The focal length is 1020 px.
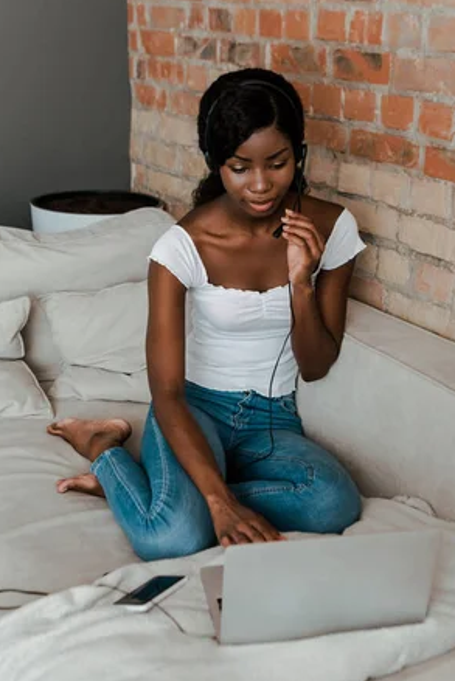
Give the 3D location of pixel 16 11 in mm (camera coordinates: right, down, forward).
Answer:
(-691, -1078, 3306)

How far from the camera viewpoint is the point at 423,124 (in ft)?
7.25

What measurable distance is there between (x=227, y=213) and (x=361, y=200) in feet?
1.41

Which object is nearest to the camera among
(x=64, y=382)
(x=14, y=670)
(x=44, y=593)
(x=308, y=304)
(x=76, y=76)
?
(x=14, y=670)

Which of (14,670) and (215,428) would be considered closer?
(14,670)

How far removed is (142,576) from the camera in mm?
1693

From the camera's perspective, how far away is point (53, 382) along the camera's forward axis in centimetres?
267

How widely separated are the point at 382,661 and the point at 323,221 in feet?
3.38

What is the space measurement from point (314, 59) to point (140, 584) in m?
1.43

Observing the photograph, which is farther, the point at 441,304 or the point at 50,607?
the point at 441,304

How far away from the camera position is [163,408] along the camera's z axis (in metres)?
2.07

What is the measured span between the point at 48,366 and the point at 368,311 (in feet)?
2.82

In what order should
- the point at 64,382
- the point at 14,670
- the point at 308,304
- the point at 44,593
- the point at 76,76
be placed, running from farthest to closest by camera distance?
the point at 76,76, the point at 64,382, the point at 308,304, the point at 44,593, the point at 14,670

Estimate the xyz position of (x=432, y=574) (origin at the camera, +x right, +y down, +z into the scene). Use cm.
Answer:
(31, 35, 154)

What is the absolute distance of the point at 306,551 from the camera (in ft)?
4.64

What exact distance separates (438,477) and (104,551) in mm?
647

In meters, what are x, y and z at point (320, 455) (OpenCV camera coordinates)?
(0.19, 0.23, 2.10)

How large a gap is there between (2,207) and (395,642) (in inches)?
93.0

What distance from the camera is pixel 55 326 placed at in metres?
2.61

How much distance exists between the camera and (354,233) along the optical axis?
2248 mm

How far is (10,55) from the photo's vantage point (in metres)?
3.34

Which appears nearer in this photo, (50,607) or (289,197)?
(50,607)

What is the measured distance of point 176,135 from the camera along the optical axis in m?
3.26
